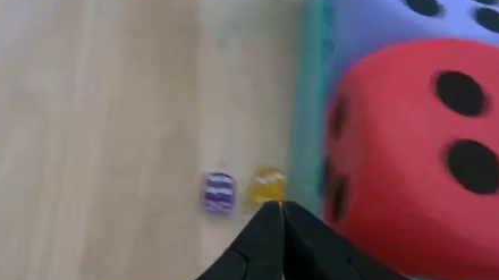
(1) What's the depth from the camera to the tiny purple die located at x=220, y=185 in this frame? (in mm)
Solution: 175 millimeters
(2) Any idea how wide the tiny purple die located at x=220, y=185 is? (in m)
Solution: 0.014 meters
